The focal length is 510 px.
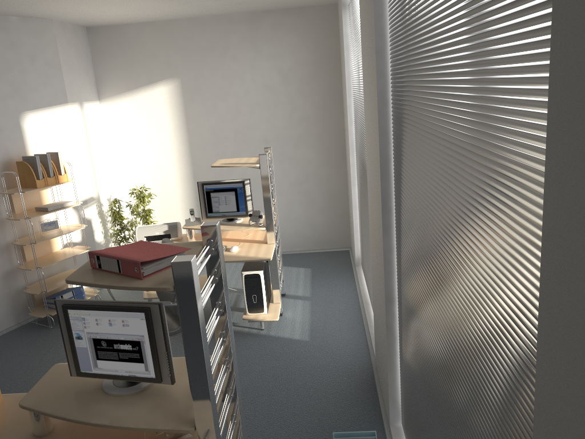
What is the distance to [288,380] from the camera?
149 inches

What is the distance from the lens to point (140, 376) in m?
2.18

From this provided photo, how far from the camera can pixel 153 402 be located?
83.7 inches

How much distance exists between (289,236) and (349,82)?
2.20 metres

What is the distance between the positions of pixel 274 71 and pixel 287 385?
3810mm

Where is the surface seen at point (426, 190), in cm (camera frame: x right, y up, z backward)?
(49, 11, -186)

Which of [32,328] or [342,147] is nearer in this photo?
[32,328]

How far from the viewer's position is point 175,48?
6.06 meters

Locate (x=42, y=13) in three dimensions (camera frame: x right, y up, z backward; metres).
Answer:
(-2.41, 1.99, -4.88)

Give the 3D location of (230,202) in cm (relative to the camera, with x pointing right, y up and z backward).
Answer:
(-59, 17, -484)

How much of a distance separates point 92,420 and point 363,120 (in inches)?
122

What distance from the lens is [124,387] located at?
2.23m

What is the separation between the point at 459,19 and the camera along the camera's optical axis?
1.30 meters

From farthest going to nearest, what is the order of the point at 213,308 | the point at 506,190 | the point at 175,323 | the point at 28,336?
the point at 28,336
the point at 175,323
the point at 213,308
the point at 506,190

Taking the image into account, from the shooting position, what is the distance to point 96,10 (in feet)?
16.2

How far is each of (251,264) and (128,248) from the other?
2603 mm

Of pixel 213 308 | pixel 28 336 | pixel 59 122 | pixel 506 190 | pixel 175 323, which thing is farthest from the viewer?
pixel 59 122

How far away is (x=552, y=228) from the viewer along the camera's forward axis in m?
0.70

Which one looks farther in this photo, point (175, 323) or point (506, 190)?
point (175, 323)

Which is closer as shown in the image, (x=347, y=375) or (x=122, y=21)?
(x=347, y=375)

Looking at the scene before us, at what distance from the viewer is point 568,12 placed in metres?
0.61

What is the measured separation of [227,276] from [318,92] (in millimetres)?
2464

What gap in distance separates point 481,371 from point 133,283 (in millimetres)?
1213
